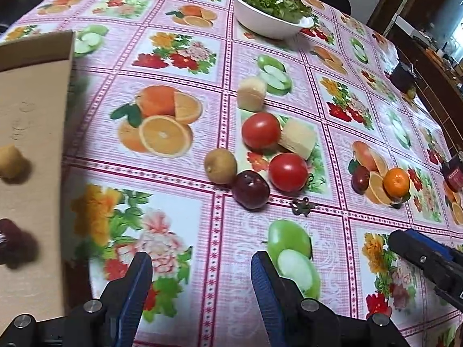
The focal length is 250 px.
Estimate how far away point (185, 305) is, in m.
0.15
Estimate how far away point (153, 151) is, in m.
0.20
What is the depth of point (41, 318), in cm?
11.9
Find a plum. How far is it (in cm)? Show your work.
Position in the image: (250, 189)
Edges: (235, 175), (265, 205)
Size in pixels = √((265 - 235)² + (205 - 175)²) = 42 px
True size ≈ 3.2 cm
Depth = focal length · true size / size in pixels = 250 · 3.2 / 42 = 19.0 cm
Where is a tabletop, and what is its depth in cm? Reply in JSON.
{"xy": [221, 251], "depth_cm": 17.0}
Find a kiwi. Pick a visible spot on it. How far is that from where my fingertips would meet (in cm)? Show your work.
Where the fingertips would meet: pixel (200, 257), depth ≈ 13.1 cm
Kiwi: pixel (220, 166), depth ≈ 17.8 cm
Forward = object depth - fingertip depth = 17.8 - 13.1 = 4.7 cm
Right of the fingertips ≈ 1.4 cm
Down from the fingertips ≈ -5.3 cm
Total distance = √(forward² + right² + down²) = √(4.7² + 1.4² + (-5.3)²) = 7.2 cm
